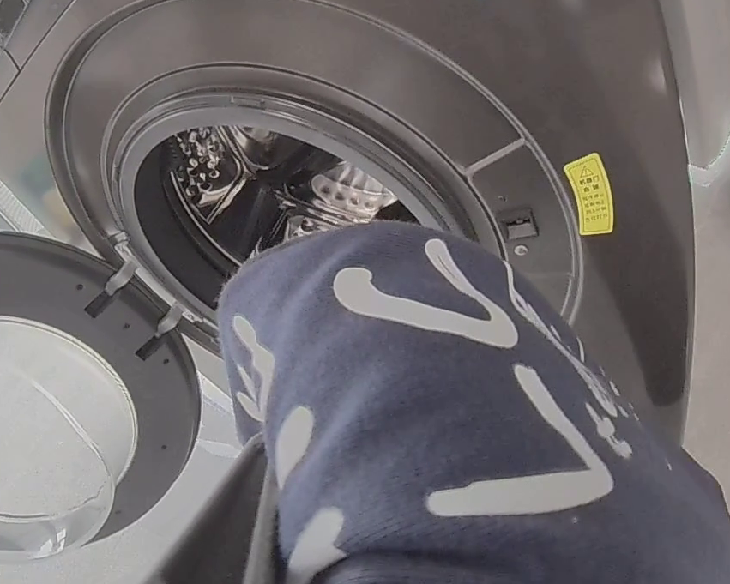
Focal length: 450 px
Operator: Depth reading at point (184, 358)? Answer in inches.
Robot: approximately 20.1in
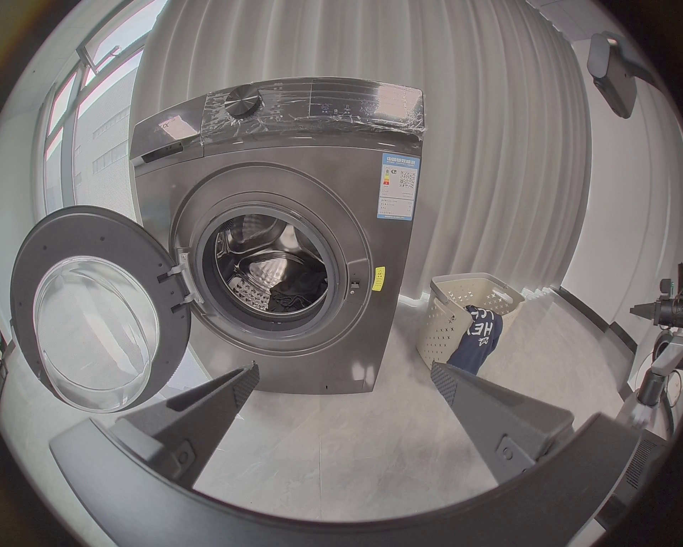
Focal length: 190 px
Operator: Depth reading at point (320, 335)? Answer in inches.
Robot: approximately 17.3in
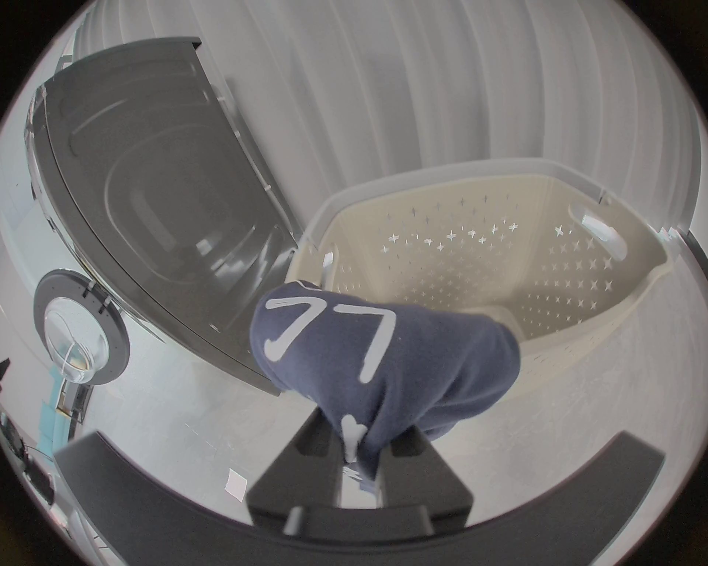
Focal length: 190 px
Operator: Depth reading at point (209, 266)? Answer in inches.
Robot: approximately 11.4in
